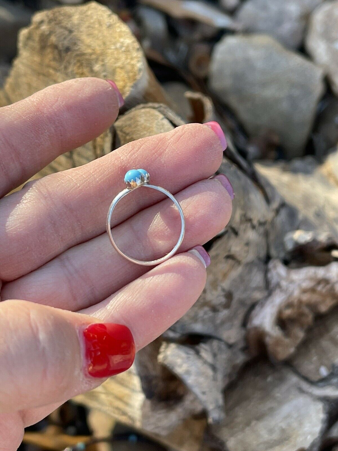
Q: Exceeds 2.9 centimeters in width: the red painted fingernail near (x=108, y=349)?
1) Yes
2) No
A: 2
Q: Set the gripper width for the silver ring near (x=131, y=185): how wide is it?
1) 2.9 centimeters
2) 1.8 centimeters
3) 4.4 centimeters
A: 2
Q: Which of the rock near (x=267, y=88) and the red painted fingernail near (x=108, y=349) is the camera farther from?
1) the red painted fingernail
2) the rock
A: 2
